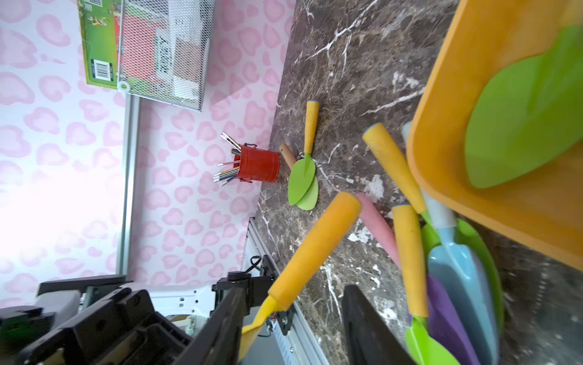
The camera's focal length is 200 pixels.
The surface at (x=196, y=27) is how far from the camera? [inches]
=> Its depth is about 19.2 in.
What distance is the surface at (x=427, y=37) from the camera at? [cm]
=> Somewhere near 24.3 cm.
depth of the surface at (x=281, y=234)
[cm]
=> Its depth is about 53.5 cm.
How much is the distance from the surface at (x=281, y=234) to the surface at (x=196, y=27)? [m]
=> About 0.512 m apart.
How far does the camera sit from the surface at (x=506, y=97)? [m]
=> Maybe 0.168 m.
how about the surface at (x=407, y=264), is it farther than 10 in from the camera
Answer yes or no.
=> No
